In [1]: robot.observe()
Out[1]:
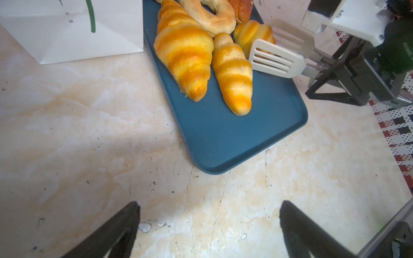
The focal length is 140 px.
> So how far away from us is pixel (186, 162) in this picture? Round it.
19 cm
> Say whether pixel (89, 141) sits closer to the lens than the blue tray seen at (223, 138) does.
yep
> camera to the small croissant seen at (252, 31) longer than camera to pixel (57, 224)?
yep
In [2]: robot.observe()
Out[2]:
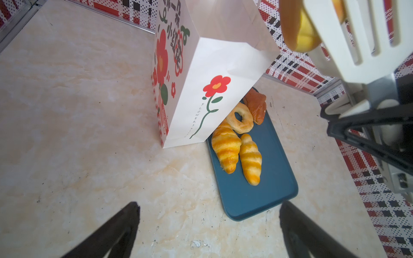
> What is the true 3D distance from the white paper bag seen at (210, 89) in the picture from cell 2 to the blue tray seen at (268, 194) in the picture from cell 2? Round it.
34 cm
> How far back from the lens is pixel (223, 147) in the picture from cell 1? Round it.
21 cm
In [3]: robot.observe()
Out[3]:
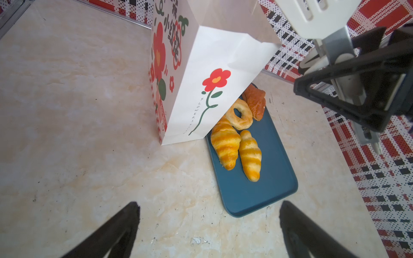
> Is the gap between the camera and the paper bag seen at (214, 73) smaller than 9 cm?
nope
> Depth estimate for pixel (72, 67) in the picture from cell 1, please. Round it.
17 cm
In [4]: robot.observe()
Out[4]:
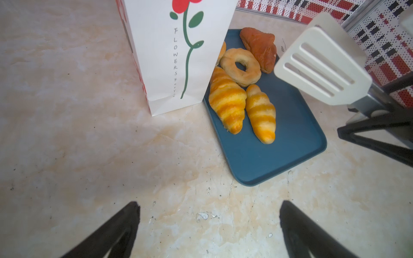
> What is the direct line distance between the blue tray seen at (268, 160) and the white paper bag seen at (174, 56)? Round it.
26 cm
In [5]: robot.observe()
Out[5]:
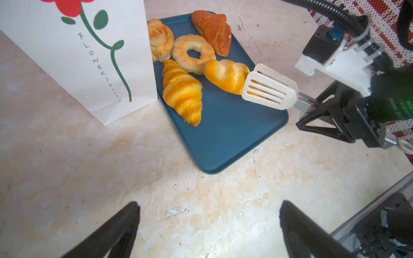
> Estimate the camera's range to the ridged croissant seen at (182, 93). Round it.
28 cm
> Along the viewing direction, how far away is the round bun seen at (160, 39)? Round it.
31 cm
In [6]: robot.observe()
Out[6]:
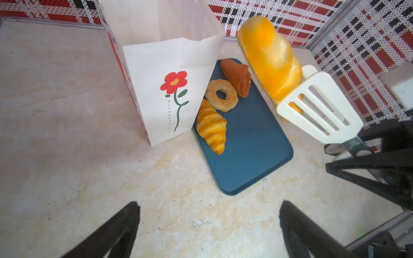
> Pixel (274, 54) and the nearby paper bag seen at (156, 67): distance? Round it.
12 cm
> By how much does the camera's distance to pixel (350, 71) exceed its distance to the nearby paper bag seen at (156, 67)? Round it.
48 cm
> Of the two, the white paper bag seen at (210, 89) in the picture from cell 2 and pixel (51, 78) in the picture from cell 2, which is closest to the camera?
the white paper bag seen at (210, 89) in the picture from cell 2
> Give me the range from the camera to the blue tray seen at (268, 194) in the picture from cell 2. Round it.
40 cm
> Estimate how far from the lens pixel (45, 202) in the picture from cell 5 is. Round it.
22 cm
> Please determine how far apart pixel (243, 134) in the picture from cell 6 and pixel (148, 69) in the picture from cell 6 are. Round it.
33 cm
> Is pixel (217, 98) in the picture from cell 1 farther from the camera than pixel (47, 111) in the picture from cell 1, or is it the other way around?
pixel (217, 98) in the picture from cell 1
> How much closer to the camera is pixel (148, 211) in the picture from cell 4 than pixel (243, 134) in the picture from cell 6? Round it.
20 cm
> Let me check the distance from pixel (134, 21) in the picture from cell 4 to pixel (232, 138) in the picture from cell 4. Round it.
24 cm
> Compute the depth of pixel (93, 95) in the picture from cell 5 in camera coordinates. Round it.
20 cm
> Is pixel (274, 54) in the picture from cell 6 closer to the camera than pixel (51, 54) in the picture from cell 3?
yep
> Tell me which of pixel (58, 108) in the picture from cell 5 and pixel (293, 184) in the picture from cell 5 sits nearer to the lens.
pixel (58, 108) in the picture from cell 5
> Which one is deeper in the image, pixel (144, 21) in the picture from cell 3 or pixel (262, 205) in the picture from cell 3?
pixel (144, 21) in the picture from cell 3
